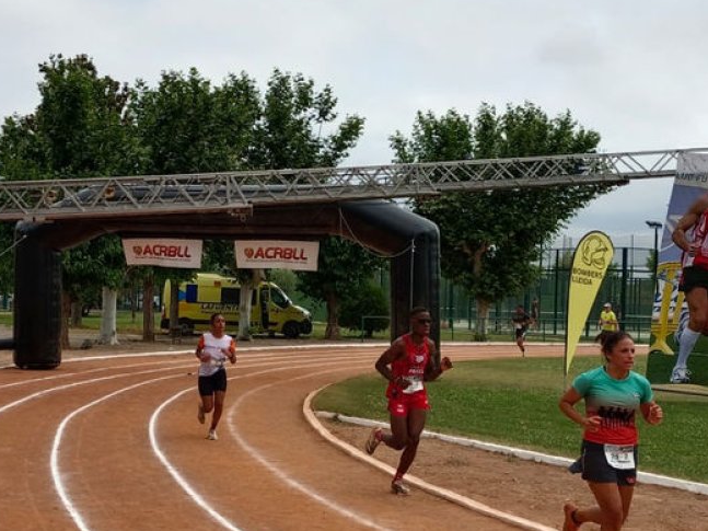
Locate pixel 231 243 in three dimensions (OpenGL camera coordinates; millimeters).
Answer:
(-5126, 913, -39500)

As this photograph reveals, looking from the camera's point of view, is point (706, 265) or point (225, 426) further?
point (706, 265)

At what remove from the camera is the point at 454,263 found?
48662 millimetres

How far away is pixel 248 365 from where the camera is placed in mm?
30725

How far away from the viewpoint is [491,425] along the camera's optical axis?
16.5m

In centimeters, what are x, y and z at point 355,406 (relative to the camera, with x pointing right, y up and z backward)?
(2, -284, -1906)

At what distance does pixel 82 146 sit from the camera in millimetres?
34181

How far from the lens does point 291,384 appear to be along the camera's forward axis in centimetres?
2444

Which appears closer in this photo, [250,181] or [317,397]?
[317,397]

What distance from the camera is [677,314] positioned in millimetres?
21869

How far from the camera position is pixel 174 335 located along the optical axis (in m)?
44.1

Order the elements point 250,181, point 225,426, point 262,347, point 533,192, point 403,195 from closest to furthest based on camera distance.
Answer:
point 225,426, point 403,195, point 250,181, point 262,347, point 533,192

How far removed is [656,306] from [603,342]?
16202 mm

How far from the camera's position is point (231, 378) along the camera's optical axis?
2606 centimetres

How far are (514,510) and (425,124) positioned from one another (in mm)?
39608

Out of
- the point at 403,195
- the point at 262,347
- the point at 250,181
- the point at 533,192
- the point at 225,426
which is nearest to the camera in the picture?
the point at 225,426

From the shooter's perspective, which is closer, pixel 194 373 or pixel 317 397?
pixel 317 397

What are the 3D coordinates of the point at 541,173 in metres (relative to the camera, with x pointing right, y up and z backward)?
(6.44, 3.17, -33.54)

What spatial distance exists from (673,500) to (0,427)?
10.1 meters

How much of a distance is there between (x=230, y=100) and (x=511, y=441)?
27835 mm

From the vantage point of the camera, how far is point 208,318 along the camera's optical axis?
155 ft

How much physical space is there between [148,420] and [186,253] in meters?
9.82

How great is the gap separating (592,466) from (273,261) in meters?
18.3
